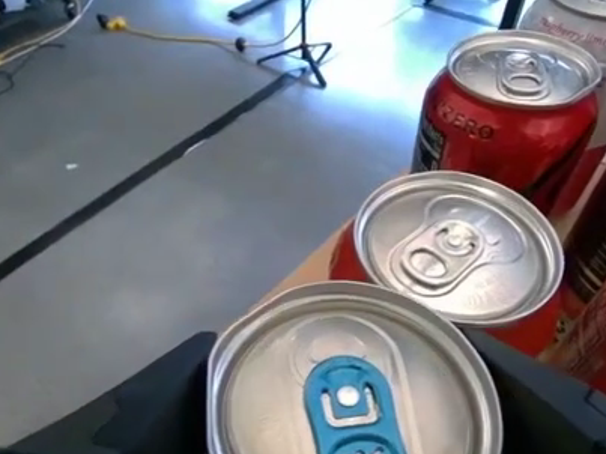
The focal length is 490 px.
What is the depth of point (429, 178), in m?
0.14
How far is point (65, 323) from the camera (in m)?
1.49
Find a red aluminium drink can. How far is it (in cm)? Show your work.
Location: (447, 239)
Endpoints: (359, 209), (557, 285)
Size in pixels = √((557 - 359)² + (285 - 209)²) = 212 px
True size ≈ 5.4 cm
Distance = focal length · true size / size in pixels = 490 · 5.4 / 212 = 12.5 cm
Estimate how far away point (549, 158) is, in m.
0.18
